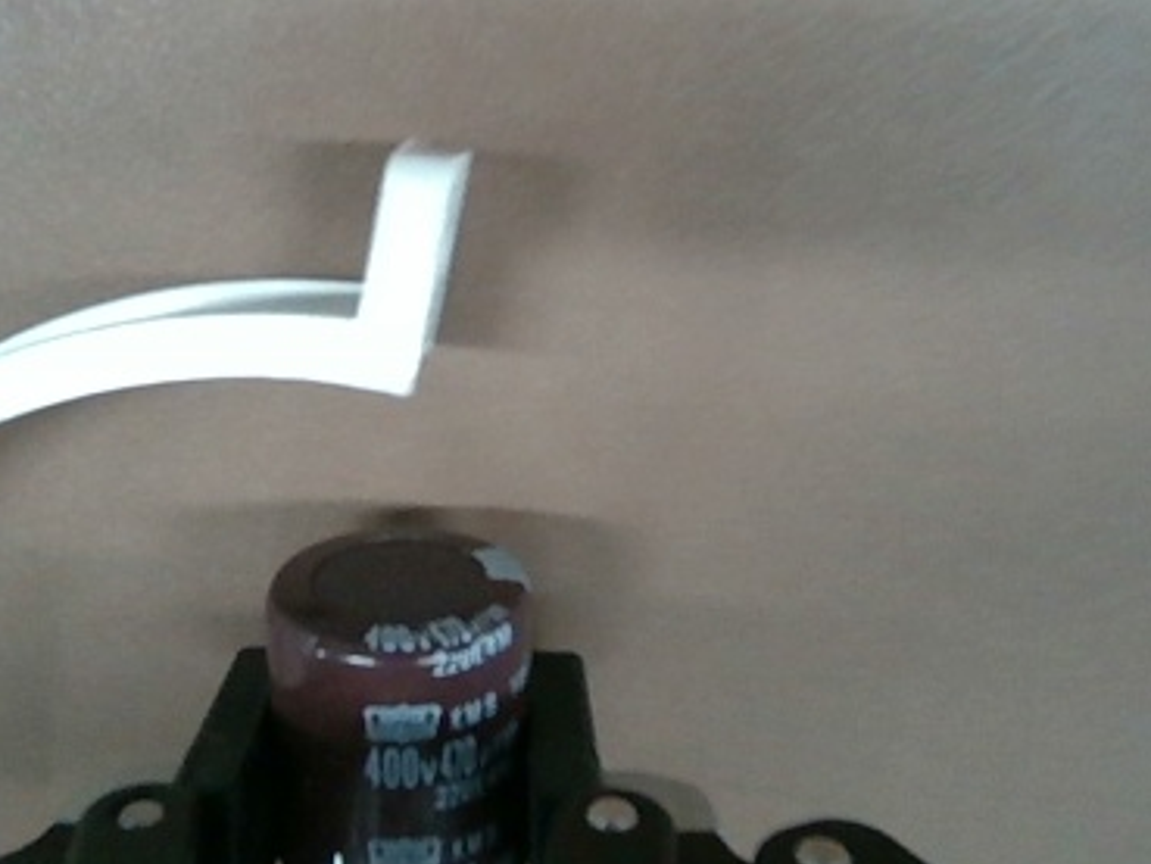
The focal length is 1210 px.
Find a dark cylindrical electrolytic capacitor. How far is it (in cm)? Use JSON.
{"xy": [397, 628], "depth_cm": 12.8}
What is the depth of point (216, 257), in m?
0.152
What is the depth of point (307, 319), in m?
0.128
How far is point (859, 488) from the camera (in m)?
0.157
